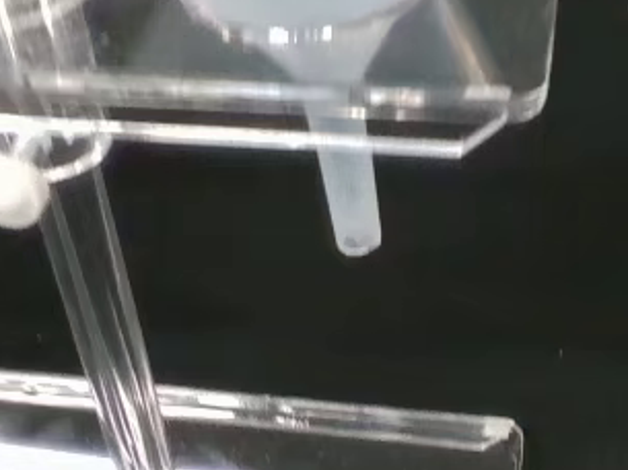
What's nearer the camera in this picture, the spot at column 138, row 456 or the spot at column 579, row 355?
the spot at column 138, row 456

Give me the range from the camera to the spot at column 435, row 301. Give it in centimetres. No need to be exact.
about 42 centimeters

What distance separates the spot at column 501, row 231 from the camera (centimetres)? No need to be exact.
about 44 centimeters

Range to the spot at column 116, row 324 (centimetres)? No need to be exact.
about 30 centimeters

